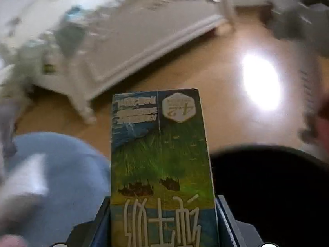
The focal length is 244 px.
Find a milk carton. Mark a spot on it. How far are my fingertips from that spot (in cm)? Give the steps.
Where the fingertips would meet: at (163, 213), depth ~ 12.9 cm
Milk carton: at (165, 210), depth ~ 9.9 cm
Forward = object depth - fingertip depth = 9.9 - 12.9 = -3.0 cm
Right of the fingertips ~ 0.1 cm
Down from the fingertips ~ -0.9 cm
Straight-line distance = sqrt(forward**2 + right**2 + down**2) = sqrt((-3.0)**2 + 0.1**2 + (-0.9)**2) = 3.1 cm
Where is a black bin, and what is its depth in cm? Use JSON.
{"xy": [289, 194], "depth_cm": 32.8}
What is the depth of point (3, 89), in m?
2.23
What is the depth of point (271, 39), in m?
1.88
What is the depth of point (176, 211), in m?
0.10
